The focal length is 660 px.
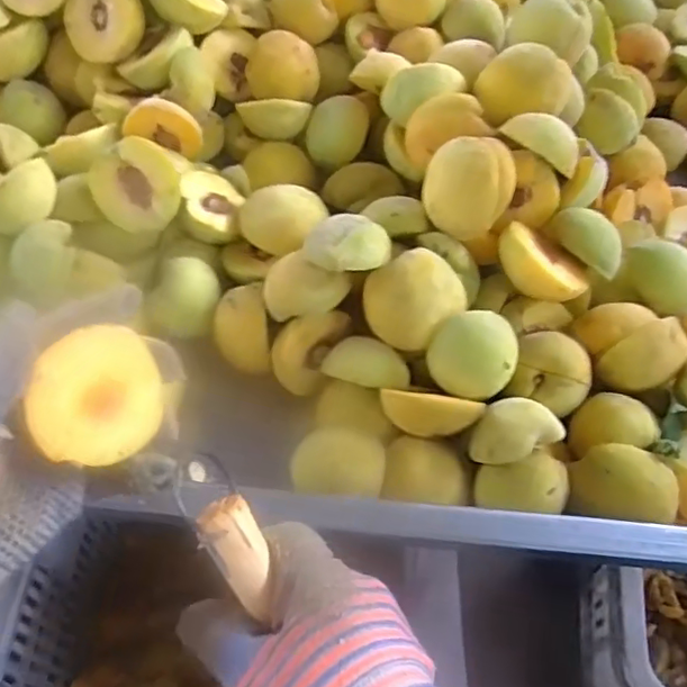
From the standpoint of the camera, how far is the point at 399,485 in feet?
1.328

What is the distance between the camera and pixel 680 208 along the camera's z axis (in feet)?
1.802

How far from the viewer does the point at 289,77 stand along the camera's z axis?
54.8 cm

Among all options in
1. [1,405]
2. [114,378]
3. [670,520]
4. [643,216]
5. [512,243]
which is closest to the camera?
[1,405]

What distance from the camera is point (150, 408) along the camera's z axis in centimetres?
32.1

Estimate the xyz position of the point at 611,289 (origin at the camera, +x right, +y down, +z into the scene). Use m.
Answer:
(0.195, -0.039, 0.486)

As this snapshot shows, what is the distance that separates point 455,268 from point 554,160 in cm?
10.2

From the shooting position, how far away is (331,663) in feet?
0.768

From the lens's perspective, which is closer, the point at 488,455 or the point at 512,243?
the point at 488,455

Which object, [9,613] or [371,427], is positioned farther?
[9,613]

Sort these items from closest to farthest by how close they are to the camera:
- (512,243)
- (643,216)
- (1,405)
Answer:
(1,405) < (512,243) < (643,216)

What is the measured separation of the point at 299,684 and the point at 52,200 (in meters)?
0.361

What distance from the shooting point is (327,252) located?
40.8 cm

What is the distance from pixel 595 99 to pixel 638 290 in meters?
0.159

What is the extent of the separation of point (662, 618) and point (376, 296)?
43.5cm

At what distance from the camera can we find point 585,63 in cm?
60.0

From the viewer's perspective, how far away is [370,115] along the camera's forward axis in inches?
21.56

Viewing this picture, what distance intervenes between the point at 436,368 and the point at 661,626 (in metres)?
0.388

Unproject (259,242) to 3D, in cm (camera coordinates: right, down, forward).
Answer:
(-6.0, -7.2, 47.3)

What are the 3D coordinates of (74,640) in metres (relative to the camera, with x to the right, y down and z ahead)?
(-0.261, 0.289, 0.623)

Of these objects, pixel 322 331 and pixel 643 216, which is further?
pixel 643 216

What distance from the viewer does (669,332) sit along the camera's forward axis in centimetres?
42.5

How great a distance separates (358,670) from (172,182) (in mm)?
350
